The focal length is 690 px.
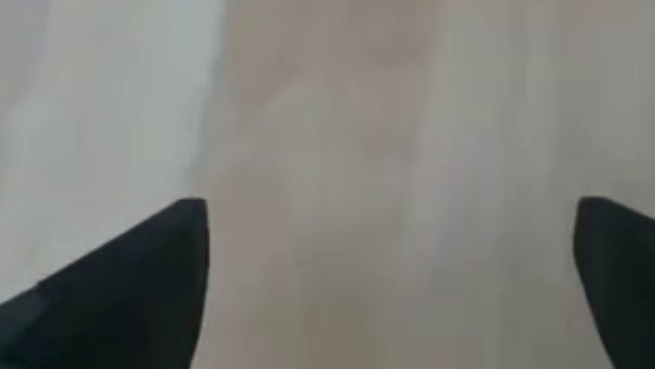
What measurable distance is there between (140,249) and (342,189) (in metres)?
0.06

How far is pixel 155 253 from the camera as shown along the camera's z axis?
86 mm

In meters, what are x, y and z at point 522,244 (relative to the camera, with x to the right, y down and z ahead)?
(0.036, 0.011, 0.130)

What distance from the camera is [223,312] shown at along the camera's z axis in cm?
14.3

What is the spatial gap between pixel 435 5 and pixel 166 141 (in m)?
0.07

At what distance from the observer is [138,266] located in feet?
0.27

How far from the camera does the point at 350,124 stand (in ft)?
0.47

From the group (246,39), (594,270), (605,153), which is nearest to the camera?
(594,270)

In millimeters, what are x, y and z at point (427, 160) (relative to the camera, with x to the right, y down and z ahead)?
(20, -5, 136)

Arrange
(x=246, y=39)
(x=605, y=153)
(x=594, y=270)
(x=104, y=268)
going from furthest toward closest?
(x=246, y=39), (x=605, y=153), (x=594, y=270), (x=104, y=268)

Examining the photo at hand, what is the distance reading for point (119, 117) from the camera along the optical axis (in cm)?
15.6

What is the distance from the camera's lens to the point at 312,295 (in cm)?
13.9

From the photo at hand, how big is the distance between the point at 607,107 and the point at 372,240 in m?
0.05

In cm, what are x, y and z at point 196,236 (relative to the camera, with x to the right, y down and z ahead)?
(-1.9, 0.7, 9.9)

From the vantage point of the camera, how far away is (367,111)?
0.14 m

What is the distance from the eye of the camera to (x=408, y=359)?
0.434ft

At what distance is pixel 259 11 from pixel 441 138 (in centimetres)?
5.0

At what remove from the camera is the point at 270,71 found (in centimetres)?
14.8

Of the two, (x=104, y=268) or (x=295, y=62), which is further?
(x=295, y=62)

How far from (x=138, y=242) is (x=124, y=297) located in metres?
0.01

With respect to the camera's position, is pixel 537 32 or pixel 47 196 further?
pixel 47 196

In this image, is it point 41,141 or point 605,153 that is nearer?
point 605,153
